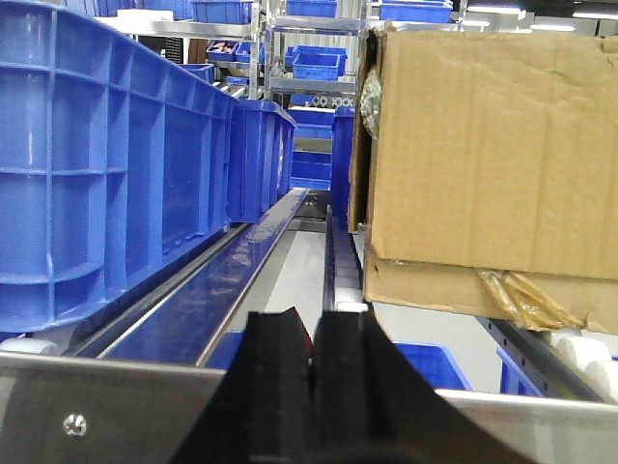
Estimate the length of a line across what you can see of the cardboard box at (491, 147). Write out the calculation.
Actual size ≈ 19.0 cm
Edges: (490, 316), (493, 33)
Apparent size = √((493 - 490)² + (316 - 33)²) = 283 px
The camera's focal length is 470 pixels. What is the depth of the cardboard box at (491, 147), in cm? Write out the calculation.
Distance = focal length × actual size / apparent size = 470 × 19.0 / 283 = 31.6 cm
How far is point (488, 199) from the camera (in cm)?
31.8
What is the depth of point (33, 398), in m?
0.201
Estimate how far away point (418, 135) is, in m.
0.321
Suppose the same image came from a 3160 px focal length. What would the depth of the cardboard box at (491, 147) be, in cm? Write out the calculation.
Distance = focal length × actual size / apparent size = 3160 × 19.0 / 283 = 212.2 cm
